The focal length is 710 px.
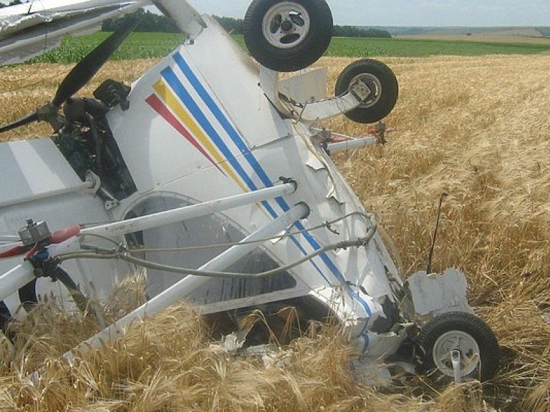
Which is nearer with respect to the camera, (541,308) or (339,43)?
(541,308)

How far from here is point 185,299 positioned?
310 centimetres

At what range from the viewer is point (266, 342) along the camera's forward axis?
3.35 meters

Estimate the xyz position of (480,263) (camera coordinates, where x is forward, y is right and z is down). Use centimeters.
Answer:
(440, 127, 36)

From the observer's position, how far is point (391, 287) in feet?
10.8

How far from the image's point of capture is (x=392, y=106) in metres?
4.42

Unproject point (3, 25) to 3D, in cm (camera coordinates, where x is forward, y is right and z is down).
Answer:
(326, -124, -83)

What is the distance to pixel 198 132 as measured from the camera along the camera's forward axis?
3.59 metres

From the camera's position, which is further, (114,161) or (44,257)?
(114,161)

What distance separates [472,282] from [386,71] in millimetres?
1385

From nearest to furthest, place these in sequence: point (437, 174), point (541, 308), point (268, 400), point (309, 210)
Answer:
point (268, 400) < point (309, 210) < point (541, 308) < point (437, 174)

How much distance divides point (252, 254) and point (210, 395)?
1203 millimetres

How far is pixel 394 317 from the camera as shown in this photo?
3168 mm

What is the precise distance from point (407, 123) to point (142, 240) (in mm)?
6918

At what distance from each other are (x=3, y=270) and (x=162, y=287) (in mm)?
770

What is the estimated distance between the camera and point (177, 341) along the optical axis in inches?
103

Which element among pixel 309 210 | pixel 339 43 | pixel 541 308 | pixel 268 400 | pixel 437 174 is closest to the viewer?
pixel 268 400

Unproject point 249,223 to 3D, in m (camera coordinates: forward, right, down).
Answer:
(3.44, -0.12, 0.08)

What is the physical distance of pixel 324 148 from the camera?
4.15m

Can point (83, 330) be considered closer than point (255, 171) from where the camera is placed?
Yes

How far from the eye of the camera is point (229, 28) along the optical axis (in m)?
4.04

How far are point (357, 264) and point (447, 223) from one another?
1.78 metres

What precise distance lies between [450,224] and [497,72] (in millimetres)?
22445
